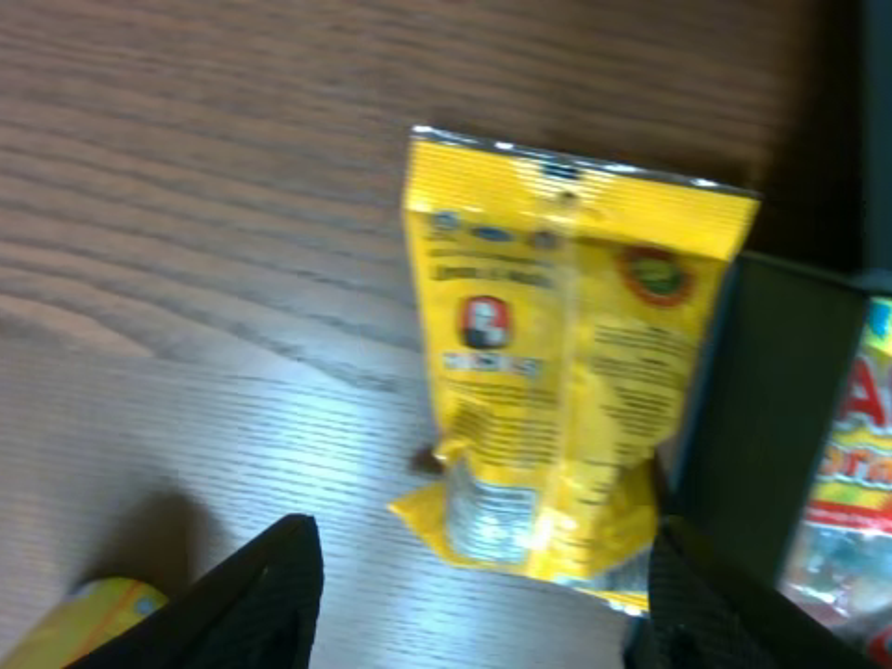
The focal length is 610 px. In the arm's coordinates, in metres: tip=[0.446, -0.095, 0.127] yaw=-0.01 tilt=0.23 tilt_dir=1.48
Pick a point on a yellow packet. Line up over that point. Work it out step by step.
Yellow packet: pixel (573, 249)
Spot straight below the gripper: (473, 341)
Error right in the image ~ 0.033 m
Error up in the image ~ 0.037 m
Image right, in the arm's axes = (cos(yaw), sin(yaw)) = (cos(-0.01), sin(-0.01)) = (1.000, -0.010)
Image up, in the arm's axes = (-sin(yaw), cos(yaw)) = (0.010, 1.000)
Move = error right * image right + error up * image up = 0.033 * (1.000, -0.010) + 0.037 * (0.010, 1.000) = (0.033, 0.037) m
Target = tip + move = (0.446, -0.095) + (0.033, 0.037) = (0.479, -0.058) m
Distance to move = sqrt(0.033**2 + 0.037**2) = 0.050 m
Already lined up (within 0.02 m)? 0.050 >= 0.02, so no
